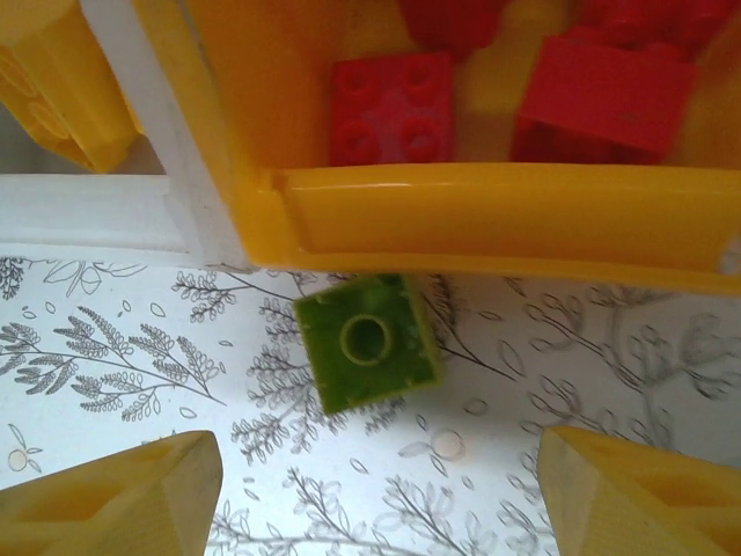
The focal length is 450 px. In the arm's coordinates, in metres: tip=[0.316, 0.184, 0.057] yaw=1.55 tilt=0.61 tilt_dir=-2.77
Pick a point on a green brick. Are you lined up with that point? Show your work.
Green brick: pixel (368, 341)
Going straight down, the gripper lands at: (414, 414)
Gap right in the image ≈ -0.008 m
Gap up in the image ≈ 0.022 m
Image right, in the arm's axes = (cos(yaw), sin(yaw)) = (cos(1.55), sin(1.55)) = (0.021, 1.000)
Image up, in the arm's axes = (-sin(yaw), cos(yaw)) = (-1.000, 0.021)
Move = gap right × image right + gap up × image up = -0.008 × (0.021, 1.000) + 0.022 × (-1.000, 0.021) = (-0.022, -0.008) m
New position = tip + move = (0.316, 0.184) + (-0.022, -0.008) = (0.294, 0.176) m
Length of the move = √((-0.022)² + (-0.008)²) = 0.023 m
Lined up (within 0.02 m)? 0.023 ≥ 0.02, so no
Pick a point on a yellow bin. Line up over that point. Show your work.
Yellow bin: pixel (631, 225)
Going straight down, the gripper lands at: (414, 414)
Gap right in the image ≈ 0.050 m
Gap up in the image ≈ 0.044 m
Image right, in the arm's axes = (cos(yaw), sin(yaw)) = (cos(1.55), sin(1.55)) = (0.021, 1.000)
Image up, in the arm's axes = (-sin(yaw), cos(yaw)) = (-1.000, 0.021)
Move = gap right × image right + gap up × image up = 0.050 × (0.021, 1.000) + 0.044 × (-1.000, 0.021) = (-0.043, 0.051) m
New position = tip + move = (0.316, 0.184) + (-0.043, 0.051) = (0.273, 0.235) m
Length of the move = √((-0.043)² + 0.051²) = 0.067 m
Lined up to begin with (within 0.02 m)? 0.067 ≥ 0.02, so no
